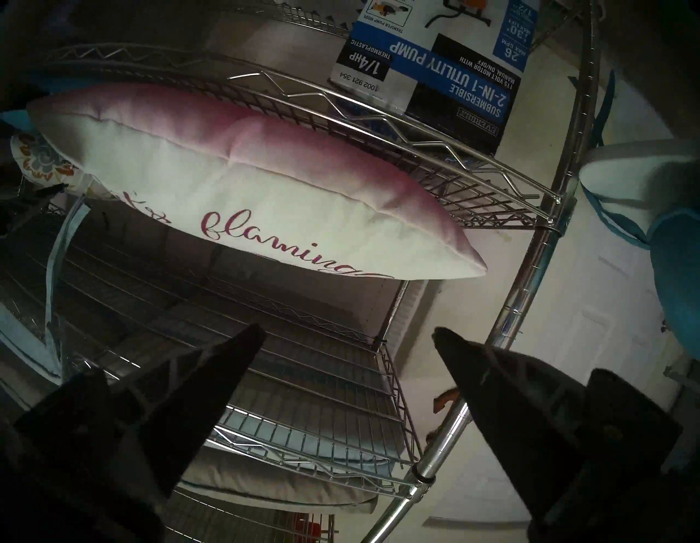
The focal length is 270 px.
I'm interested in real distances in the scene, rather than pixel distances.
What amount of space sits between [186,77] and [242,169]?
5.01 inches

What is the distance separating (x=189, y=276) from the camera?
0.693m

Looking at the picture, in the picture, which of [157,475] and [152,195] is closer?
[157,475]

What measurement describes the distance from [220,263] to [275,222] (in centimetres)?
66.4

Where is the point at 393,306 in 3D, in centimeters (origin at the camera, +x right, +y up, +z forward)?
(12.2, -9.9, 70.3)

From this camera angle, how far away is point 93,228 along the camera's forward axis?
70.3cm

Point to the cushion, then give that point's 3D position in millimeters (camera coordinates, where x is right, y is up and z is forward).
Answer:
(243, 182), at (-88, 73, 218)

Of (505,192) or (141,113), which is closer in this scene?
(141,113)

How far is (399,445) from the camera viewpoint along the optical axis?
0.387m

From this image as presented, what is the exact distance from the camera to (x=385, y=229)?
248 mm

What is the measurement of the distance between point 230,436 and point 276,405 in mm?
93

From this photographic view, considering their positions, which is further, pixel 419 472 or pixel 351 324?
pixel 351 324

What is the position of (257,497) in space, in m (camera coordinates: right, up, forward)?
(-0.134, -0.342, 0.343)

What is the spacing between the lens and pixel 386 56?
10.09 inches

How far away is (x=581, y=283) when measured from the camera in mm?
802

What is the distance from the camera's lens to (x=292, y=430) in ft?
1.101

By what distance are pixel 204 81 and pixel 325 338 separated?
0.565 meters

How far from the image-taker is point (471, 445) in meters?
0.882
